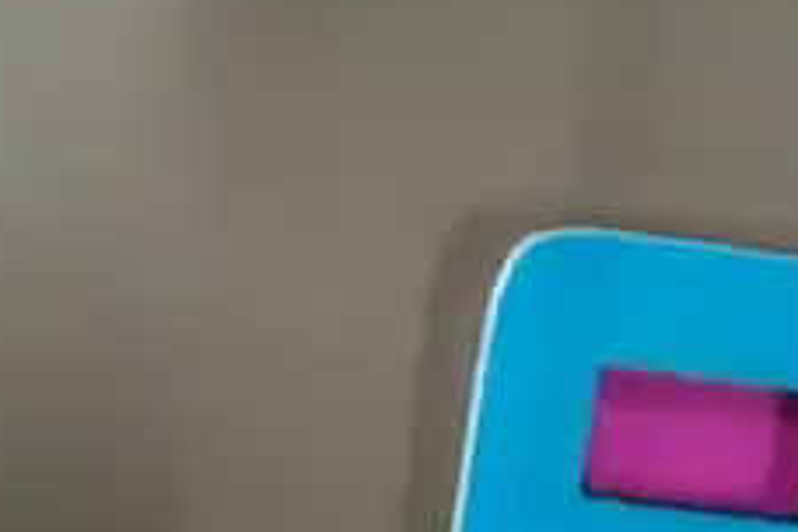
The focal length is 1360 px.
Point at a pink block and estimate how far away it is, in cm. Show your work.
Pixel: (719, 446)
Edge pixels: (698, 506), (715, 381)
Apparent size = sqrt((715 - 698)**2 + (506 - 381)**2) = 126 px
Real size ~ 1.3 cm
Depth = focal length * real size / apparent size = 1360 * 1.3 / 126 = 14.0 cm
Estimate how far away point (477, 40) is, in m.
0.136
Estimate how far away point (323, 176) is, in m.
0.139
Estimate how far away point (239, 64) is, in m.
0.136
